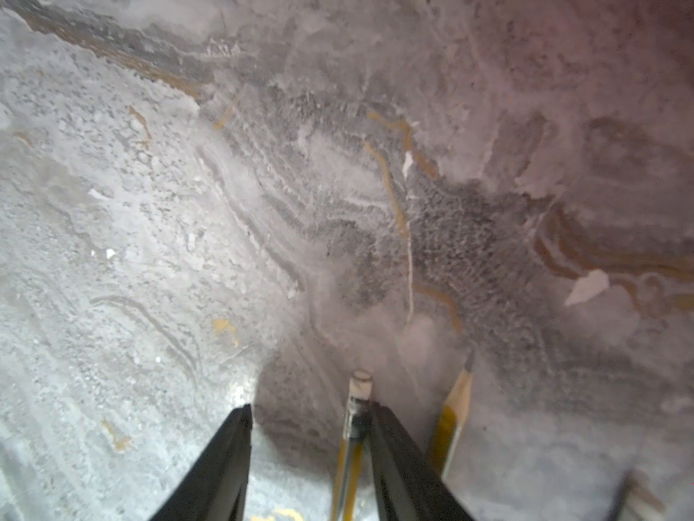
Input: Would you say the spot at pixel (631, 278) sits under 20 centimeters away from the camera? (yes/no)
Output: yes
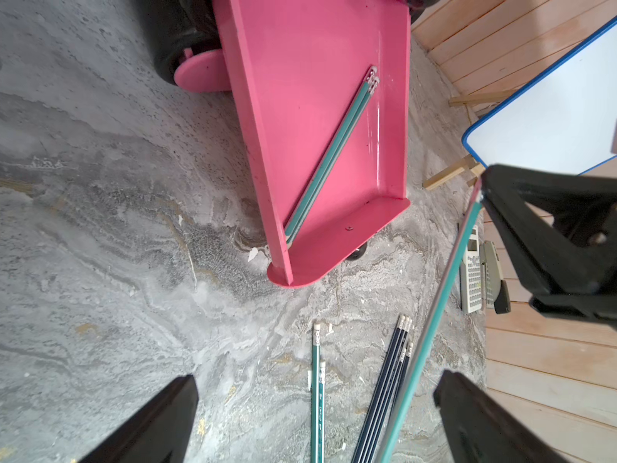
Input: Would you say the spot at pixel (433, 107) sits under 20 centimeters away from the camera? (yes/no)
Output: no
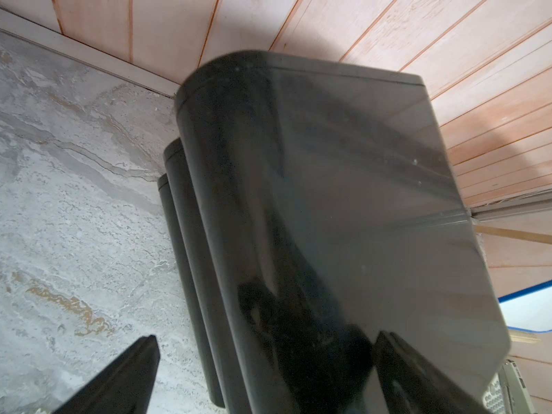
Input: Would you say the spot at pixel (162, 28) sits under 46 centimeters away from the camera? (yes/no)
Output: yes
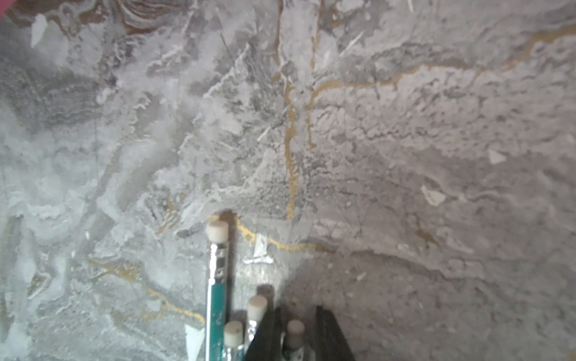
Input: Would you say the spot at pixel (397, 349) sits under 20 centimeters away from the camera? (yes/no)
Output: yes
